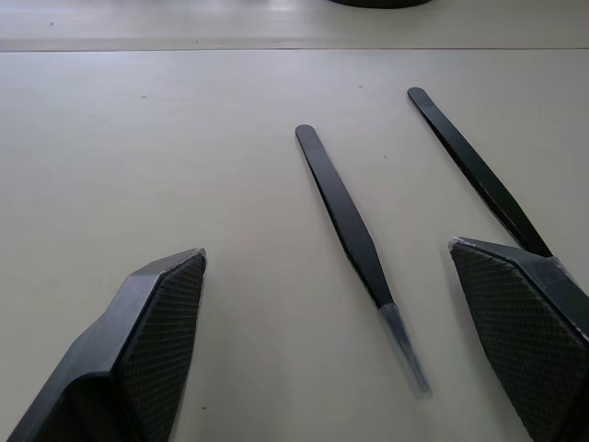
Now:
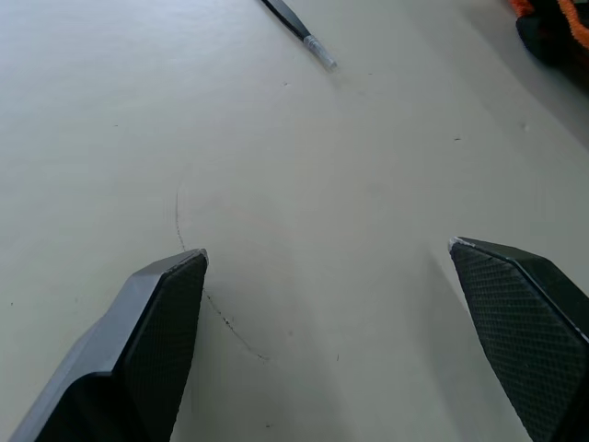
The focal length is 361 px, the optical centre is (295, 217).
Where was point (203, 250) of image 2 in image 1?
moved
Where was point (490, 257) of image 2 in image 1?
on the gripper
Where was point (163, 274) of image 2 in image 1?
on the gripper
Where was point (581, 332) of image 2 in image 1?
on the gripper
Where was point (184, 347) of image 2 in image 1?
on the gripper
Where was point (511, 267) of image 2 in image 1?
on the gripper
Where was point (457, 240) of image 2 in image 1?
on the gripper
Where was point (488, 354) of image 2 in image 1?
on the gripper
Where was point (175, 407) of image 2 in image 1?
on the gripper
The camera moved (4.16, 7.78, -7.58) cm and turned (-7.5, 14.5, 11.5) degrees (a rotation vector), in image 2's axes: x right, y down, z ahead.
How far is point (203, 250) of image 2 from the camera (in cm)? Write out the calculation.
Match in image 1: it moved, so can't triangulate
Depth ≈ 10.7 cm
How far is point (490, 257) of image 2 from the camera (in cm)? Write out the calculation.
Match in image 1: it moves with the camera, so can't triangulate
Depth ≈ 8.2 cm
